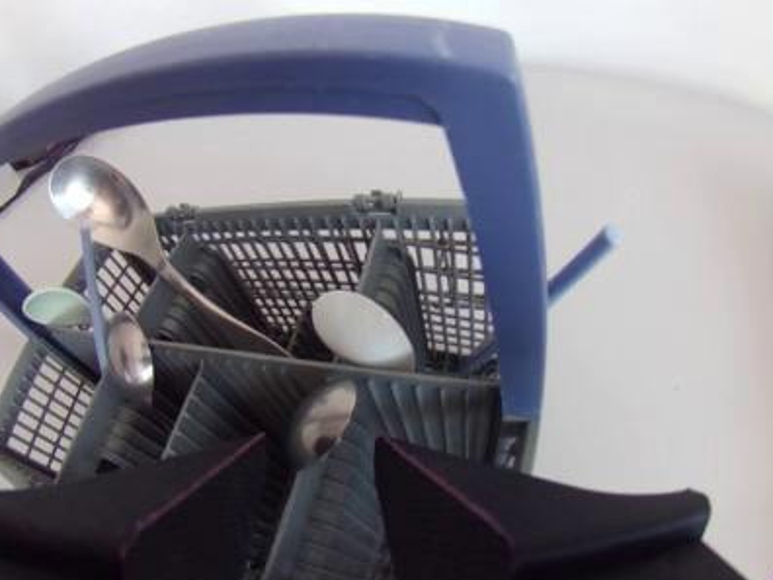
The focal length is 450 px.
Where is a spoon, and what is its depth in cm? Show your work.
Location: (358, 329)
Opposite edges: (324, 295), (398, 369)
Size in the image = sqrt((398 - 324)^2 + (369 - 295)^2) = 105 px
Actual size ≈ 3.0 cm
Distance = focal length * actual size / size in the image = 450 * 3.0 / 105 = 12.9 cm
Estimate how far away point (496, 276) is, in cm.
7.2
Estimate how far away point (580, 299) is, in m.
0.246
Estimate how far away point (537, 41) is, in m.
0.411
